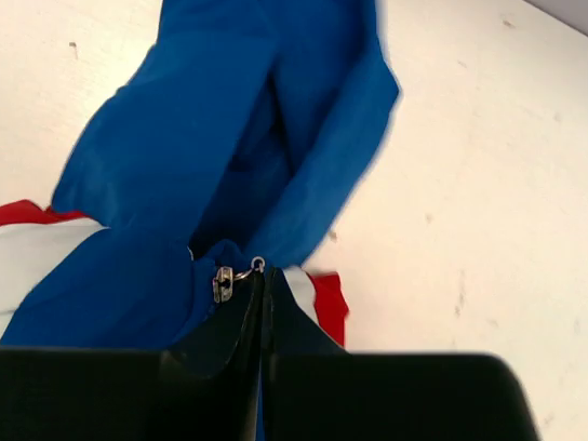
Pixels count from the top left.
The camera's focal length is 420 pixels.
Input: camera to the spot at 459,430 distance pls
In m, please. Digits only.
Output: 0.030
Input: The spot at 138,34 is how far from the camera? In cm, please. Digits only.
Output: 26.3
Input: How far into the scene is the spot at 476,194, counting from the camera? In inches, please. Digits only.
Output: 12.3
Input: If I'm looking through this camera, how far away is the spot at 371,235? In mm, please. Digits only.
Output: 297
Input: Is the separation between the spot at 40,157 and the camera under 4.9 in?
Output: no
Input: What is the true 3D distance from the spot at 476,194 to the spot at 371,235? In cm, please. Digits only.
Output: 8.6
